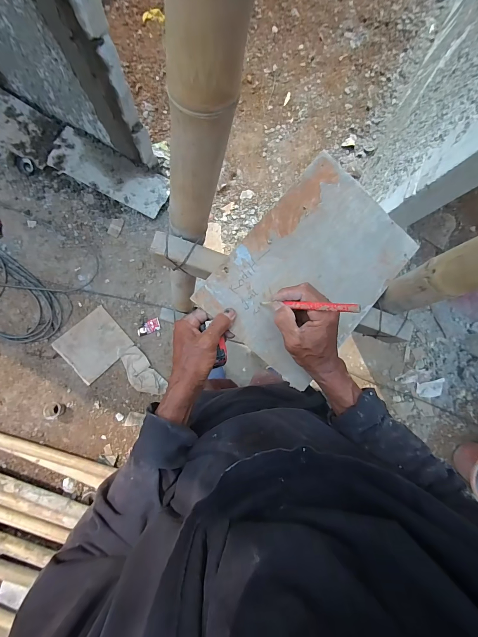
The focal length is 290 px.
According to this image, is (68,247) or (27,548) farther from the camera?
(68,247)

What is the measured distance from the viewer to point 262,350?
1.531ft

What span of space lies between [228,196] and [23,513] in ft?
5.574

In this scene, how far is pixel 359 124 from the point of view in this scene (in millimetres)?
1602

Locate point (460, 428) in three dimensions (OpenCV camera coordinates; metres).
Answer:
(1.215, 0.603, 1.602)

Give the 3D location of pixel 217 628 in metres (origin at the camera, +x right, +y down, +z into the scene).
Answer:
(-0.013, 0.183, 0.172)

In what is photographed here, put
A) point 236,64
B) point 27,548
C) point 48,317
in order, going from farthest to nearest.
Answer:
point 48,317, point 27,548, point 236,64

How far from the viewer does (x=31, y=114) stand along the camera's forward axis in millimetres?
1408

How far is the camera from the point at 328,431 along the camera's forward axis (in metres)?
0.413

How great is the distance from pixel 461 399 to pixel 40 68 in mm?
2500

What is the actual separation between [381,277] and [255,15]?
6.038ft

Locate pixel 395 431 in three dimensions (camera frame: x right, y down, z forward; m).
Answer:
(0.218, 0.157, 0.407)

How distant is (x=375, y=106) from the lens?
1.613 metres

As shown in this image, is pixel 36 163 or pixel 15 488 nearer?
pixel 15 488

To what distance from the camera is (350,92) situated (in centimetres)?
157.9

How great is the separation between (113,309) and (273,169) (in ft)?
3.622

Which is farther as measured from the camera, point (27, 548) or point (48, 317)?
point (48, 317)

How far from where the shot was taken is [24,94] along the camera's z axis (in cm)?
138.5

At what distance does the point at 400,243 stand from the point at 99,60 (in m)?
1.107

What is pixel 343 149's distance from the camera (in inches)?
62.45

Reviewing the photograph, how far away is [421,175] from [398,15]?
5.150 ft

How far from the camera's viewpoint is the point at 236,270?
46.7 cm

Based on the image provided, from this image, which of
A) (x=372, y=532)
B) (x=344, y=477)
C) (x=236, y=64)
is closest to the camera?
(x=372, y=532)
